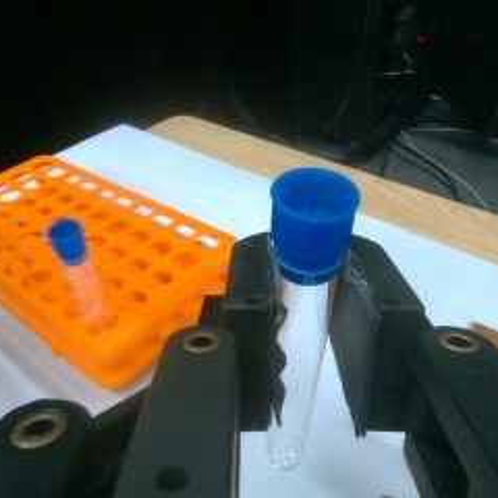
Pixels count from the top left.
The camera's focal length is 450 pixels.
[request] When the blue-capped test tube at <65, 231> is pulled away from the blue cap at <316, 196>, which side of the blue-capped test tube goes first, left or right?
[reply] left
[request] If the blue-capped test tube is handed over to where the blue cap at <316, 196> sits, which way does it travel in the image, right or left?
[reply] right
